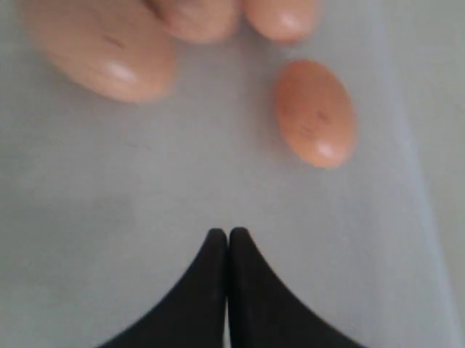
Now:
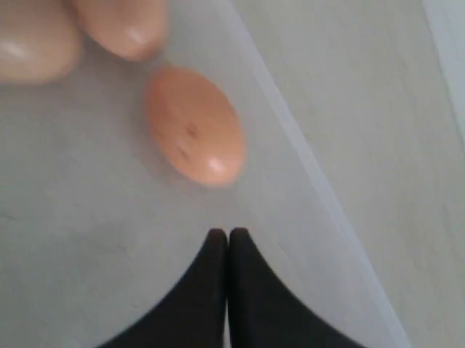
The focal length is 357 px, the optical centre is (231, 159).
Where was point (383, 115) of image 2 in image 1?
[453, 154]
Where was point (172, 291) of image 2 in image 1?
on the gripper
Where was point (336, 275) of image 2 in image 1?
[387, 286]
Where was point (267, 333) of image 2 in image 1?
on the gripper
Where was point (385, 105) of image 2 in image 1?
[456, 145]
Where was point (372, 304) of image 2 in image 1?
[410, 320]
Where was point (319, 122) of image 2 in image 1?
[401, 147]
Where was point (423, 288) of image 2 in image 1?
[454, 318]
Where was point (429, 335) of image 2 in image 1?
out of view
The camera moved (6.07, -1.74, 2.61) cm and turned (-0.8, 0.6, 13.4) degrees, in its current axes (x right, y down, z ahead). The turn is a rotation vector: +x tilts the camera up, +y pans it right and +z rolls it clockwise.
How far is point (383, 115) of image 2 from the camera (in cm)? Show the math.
In image 1: (453, 154)
Lens distortion: small
Corrected for the turn = (453, 154) rotated by (0.8, -0.6, -13.4) degrees = (440, 98)
Shift in x = 440 − 383 = 57 px
Pixels from centre = 440 − 231 = 209 px
Depth = (focal length × move right − pixels from centre × move ahead) ÷ shift = (357 × 6.07 − 209 × 2.61) ÷ 57 = (2166.99 − 545.49) ÷ 57 = 1621.5 ÷ 57 = 28.4 cm
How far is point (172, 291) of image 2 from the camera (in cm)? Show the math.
In image 1: it moves with the camera, so can't triangulate
Estimated depth ≈ 8.0 cm
